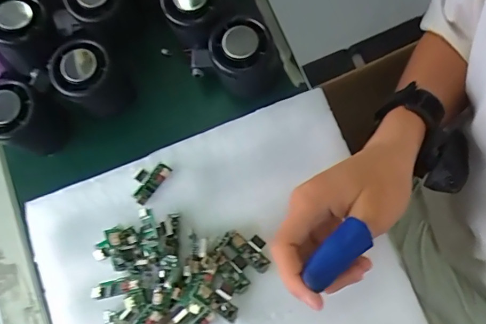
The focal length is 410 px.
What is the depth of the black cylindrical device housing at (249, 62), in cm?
37.0
